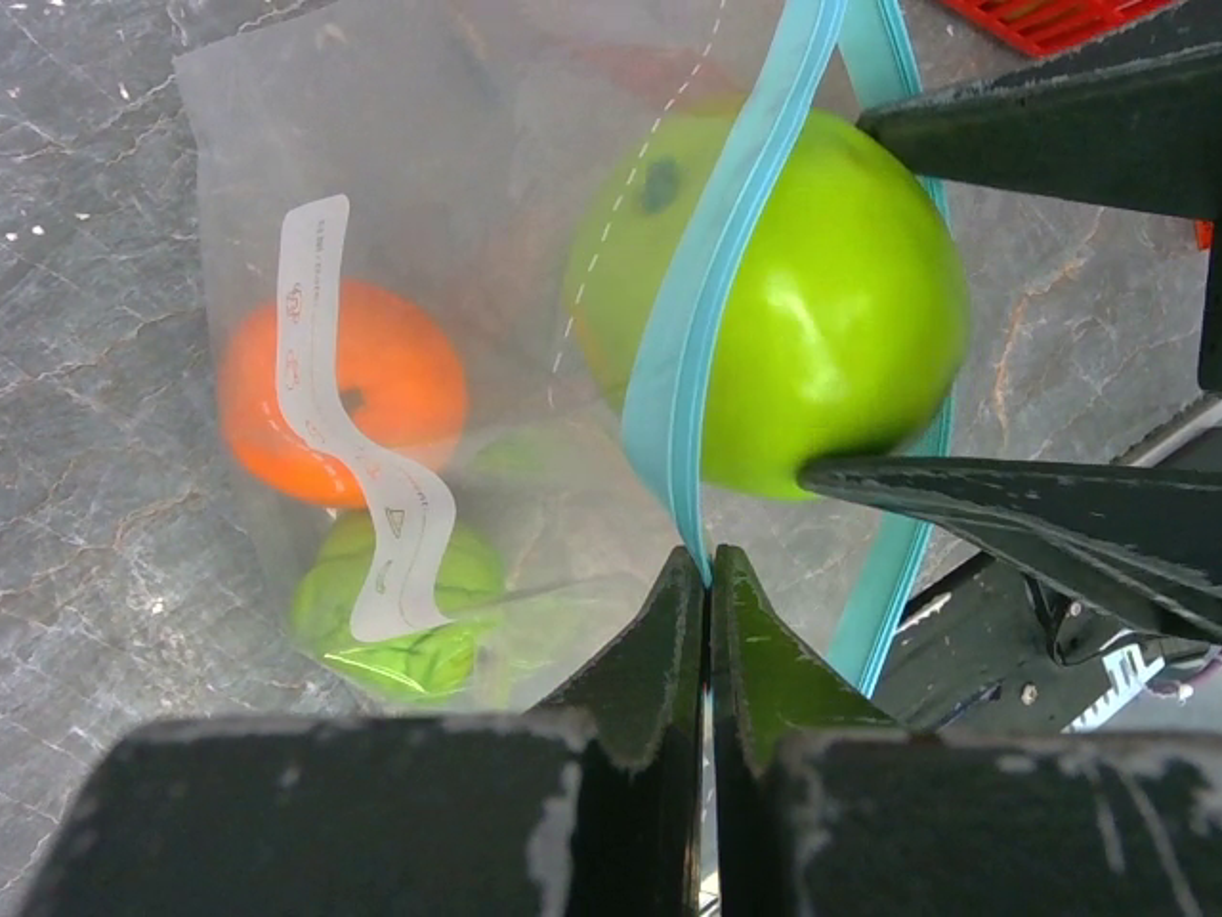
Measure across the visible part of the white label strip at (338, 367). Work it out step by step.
Actual size ≈ 16.3 cm
Opposite edges: (290, 213), (421, 628)
Apparent size = sqrt((421 - 290)^2 + (628 - 213)^2) = 435 px
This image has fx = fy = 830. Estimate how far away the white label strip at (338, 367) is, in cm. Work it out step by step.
Distance = focal length * actual size / apparent size = 830 * 16.3 / 435 = 31.1 cm
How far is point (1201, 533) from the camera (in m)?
0.111
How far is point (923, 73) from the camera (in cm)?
43.9
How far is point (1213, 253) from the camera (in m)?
0.169
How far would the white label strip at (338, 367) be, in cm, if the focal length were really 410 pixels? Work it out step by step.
Distance = focal length * actual size / apparent size = 410 * 16.3 / 435 = 15.4 cm
